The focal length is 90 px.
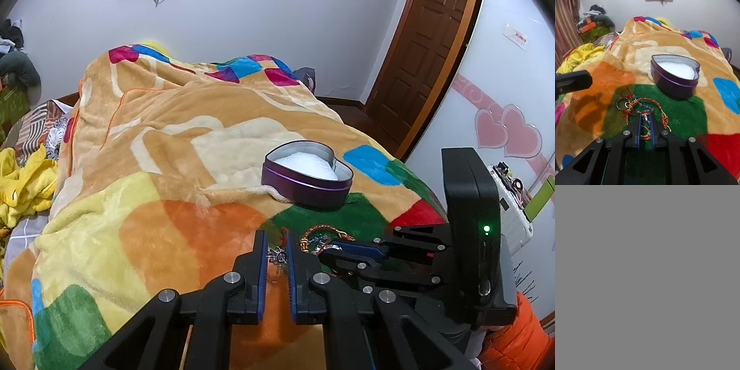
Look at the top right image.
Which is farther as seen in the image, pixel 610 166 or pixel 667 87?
pixel 667 87

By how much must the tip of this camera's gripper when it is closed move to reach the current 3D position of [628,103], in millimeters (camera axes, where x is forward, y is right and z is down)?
(4, -25, -23)

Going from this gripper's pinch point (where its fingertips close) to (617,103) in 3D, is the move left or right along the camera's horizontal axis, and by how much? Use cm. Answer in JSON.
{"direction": "left", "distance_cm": 4.1}

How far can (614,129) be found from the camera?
10.5cm

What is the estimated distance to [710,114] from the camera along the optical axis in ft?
0.336

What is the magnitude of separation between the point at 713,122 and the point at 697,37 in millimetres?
651

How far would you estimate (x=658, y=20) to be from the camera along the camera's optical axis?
3.250 feet

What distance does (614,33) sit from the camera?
2.735 feet

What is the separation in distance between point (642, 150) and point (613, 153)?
0.049 metres

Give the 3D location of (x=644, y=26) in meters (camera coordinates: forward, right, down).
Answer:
(0.459, -0.016, -0.430)

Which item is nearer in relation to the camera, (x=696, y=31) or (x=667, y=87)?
(x=667, y=87)

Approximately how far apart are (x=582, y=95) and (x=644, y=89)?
10.8 cm

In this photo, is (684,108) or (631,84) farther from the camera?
(631,84)

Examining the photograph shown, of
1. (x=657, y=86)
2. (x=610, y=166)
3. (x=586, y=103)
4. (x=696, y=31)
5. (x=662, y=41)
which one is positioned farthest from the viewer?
(x=696, y=31)

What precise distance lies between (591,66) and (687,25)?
1416 mm

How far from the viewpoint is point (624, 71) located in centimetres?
18.4

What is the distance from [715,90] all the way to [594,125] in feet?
0.716

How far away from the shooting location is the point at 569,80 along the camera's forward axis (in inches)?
2.48

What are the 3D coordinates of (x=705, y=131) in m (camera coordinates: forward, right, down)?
(0.093, 0.079, 0.053)

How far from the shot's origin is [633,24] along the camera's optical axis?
48.1 cm

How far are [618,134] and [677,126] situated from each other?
75 millimetres

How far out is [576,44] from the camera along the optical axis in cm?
110.3

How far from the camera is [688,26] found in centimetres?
92.3

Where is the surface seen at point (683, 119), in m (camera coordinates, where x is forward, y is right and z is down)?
(0.110, 0.050, 0.036)

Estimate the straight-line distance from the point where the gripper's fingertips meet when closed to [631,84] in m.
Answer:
0.067

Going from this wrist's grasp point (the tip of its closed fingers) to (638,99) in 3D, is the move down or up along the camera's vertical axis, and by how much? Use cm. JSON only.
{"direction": "up", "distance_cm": 2.8}

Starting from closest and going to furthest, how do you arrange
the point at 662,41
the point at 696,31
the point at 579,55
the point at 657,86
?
the point at 657,86, the point at 662,41, the point at 579,55, the point at 696,31
